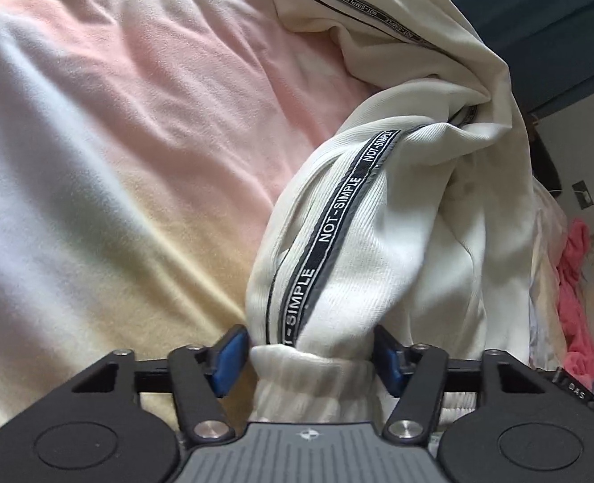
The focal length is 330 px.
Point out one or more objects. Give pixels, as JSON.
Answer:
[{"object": "bed cover", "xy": [106, 142]}, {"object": "white ribbed garment", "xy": [396, 209]}]

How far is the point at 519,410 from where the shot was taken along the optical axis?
5.7cm

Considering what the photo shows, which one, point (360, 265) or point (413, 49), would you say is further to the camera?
point (413, 49)

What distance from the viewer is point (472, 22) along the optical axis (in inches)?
50.53

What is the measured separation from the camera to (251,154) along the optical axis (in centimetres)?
21.2

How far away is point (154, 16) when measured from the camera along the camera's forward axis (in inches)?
7.50

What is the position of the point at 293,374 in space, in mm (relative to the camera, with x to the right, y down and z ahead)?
(-1, 47, 113)

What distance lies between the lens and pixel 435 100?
29.8 centimetres

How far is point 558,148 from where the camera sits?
1.577 meters

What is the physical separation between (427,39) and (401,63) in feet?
0.171

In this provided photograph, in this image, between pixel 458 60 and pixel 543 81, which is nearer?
pixel 458 60

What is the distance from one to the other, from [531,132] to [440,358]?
198.5cm

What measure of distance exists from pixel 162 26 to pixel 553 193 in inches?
79.56

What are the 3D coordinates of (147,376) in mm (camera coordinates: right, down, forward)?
(-44, 39, 85)

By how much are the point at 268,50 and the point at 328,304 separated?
0.798 feet

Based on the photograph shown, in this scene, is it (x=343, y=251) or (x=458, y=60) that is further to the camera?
(x=458, y=60)

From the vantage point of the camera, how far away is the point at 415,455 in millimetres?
50

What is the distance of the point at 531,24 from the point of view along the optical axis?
1.173m
